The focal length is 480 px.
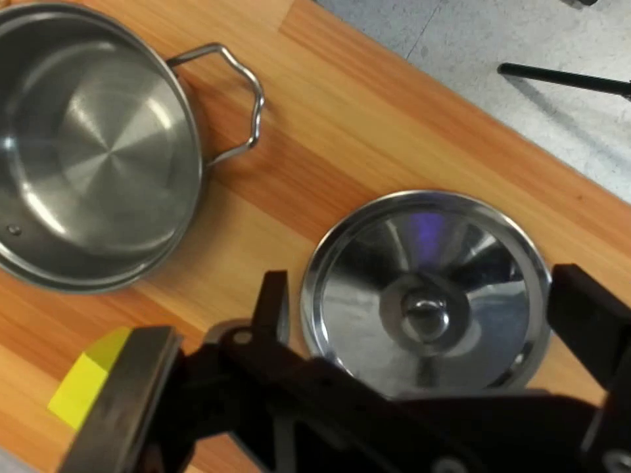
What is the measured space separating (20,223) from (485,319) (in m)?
0.192

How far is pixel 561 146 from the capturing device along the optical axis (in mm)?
722

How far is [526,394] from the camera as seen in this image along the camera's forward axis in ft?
0.293

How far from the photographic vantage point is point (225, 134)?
19.7 cm

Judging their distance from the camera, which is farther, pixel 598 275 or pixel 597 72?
pixel 597 72

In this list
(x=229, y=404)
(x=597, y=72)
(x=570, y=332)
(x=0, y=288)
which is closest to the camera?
(x=229, y=404)

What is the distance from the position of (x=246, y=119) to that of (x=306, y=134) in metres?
0.025

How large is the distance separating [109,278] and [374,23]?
2.180 ft

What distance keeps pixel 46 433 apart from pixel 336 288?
162mm

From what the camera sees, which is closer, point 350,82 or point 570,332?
point 570,332

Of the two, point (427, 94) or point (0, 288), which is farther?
point (0, 288)

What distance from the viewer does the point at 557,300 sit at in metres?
0.144

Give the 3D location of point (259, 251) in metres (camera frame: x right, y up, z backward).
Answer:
(-0.023, -0.007, -0.205)

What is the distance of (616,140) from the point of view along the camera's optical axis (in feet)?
2.315

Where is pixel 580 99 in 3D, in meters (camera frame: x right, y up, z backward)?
(0.398, 0.206, -0.702)

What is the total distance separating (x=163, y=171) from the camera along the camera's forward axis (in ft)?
0.664

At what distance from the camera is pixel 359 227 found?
0.193 metres

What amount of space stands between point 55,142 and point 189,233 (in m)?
0.065

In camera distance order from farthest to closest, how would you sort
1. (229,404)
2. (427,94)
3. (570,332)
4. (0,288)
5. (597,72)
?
(597,72)
(0,288)
(427,94)
(570,332)
(229,404)

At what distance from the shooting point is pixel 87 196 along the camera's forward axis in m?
0.209

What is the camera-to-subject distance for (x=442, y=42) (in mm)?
719

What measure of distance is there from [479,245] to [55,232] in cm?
17.5

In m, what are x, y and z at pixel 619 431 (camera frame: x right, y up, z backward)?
(0.045, -0.029, -0.070)
